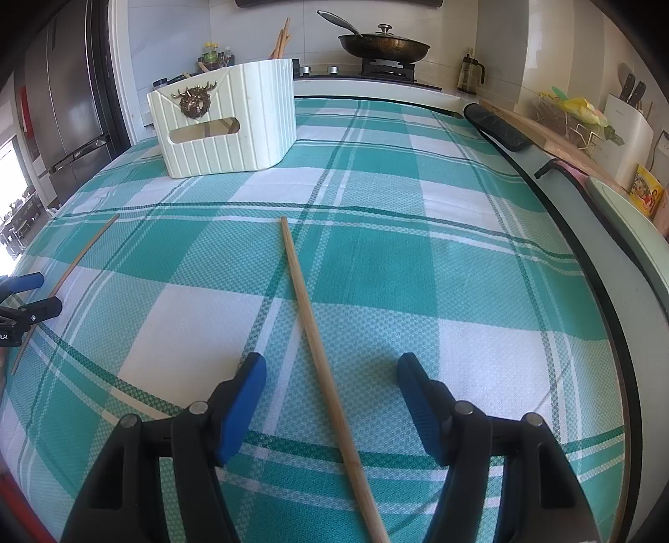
The point at (178, 223) is further than the point at (340, 277) by how much?

Approx. 0.043 m

What distance separates the point at (348, 351) from the camera?

Approx. 0.126 m

Which is the far one, the point at (293, 154) or the point at (241, 83)?

The point at (293, 154)

Could you estimate how far the point at (218, 342) is from the camera?

Approx. 0.129 m

What's the length of the vector from the point at (293, 154) to the point at (178, 223)?

Approx. 0.164 m

